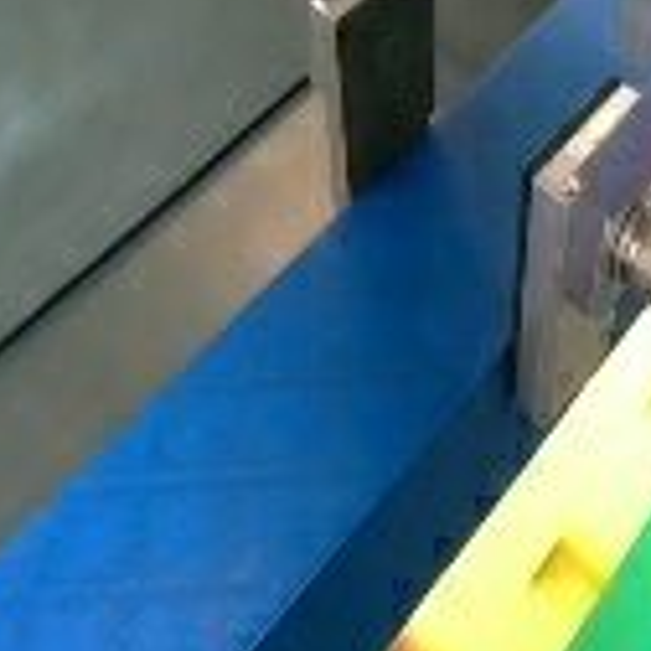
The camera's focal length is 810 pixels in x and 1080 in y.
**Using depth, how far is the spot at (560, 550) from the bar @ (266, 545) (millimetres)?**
298 mm.

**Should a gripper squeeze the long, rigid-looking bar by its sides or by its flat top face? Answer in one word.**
Sides

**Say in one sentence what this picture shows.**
It is a blurry close-up of a long, smooth piece running diagonally between two upright metal-edged pads, with brightly coloured parts in the lower right corner.

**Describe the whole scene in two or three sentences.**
A long blue piece with straight edges crosses the view diagonally, with an upright dark-faced pad on one side and a metal plate on the other. A grey surface with a dark line fills the upper left. At the lower right are a pale yellow strip with a small notch, a patch of green, and part of a threaded metal fastener above them.

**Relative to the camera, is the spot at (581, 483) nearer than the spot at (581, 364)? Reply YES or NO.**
NO.

